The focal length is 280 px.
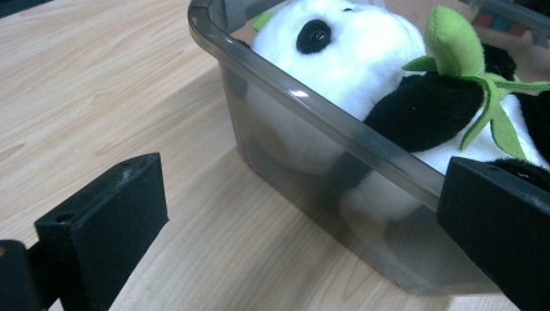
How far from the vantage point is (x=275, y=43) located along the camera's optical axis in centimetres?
17.3

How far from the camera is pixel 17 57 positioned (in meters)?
0.300

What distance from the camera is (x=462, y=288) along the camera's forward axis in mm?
149

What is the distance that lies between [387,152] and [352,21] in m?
0.097

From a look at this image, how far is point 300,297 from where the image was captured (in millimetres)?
193

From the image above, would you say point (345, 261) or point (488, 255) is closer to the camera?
point (488, 255)

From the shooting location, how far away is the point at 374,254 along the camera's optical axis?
0.626 ft

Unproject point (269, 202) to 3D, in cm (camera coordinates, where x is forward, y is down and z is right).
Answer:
(23.0, 3.8, -0.5)

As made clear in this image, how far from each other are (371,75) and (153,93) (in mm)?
221

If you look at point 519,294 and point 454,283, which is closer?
point 519,294

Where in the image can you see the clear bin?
(311, 122)

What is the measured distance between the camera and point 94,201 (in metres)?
0.063

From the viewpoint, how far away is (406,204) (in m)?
0.132

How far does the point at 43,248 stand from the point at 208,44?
11.1cm

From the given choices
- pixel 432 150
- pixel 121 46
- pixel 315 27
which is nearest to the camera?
pixel 432 150

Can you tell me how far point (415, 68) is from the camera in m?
0.150

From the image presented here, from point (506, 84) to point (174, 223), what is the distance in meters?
0.229

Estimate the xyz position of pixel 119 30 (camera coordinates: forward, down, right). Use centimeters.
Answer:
(33.8, -15.2, -18.7)
